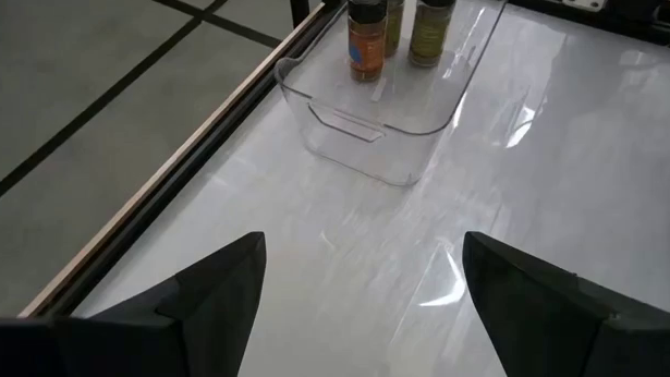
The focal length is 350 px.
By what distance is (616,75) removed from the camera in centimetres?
44.9

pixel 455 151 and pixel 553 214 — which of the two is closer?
pixel 553 214

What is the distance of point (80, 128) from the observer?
1550mm

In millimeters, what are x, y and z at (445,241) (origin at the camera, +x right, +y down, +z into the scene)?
(109, 53, 351)

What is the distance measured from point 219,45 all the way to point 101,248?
1.66m

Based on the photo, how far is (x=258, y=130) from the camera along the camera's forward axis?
43.0 centimetres

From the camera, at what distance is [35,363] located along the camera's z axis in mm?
35

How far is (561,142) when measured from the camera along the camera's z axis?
0.40 m

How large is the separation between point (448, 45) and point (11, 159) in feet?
5.98

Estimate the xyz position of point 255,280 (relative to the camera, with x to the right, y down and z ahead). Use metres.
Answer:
(-0.022, 0.025, 0.096)

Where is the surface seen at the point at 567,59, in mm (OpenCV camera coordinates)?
(309, -172, 466)

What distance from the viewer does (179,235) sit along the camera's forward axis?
1.205ft

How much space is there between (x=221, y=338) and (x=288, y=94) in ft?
0.92

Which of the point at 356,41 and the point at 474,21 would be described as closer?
the point at 356,41

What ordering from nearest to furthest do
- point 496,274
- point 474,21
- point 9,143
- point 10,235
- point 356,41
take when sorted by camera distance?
point 496,274, point 356,41, point 474,21, point 10,235, point 9,143

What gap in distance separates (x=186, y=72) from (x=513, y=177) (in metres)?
1.68

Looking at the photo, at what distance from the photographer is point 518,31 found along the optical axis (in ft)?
1.63

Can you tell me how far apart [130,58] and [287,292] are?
189.0 centimetres

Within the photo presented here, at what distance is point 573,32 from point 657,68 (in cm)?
11.1

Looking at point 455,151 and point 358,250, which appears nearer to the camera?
point 358,250

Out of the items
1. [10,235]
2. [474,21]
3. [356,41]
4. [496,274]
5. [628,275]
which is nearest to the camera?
[496,274]

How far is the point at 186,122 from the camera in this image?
1.53m

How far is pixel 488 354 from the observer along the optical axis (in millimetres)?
299
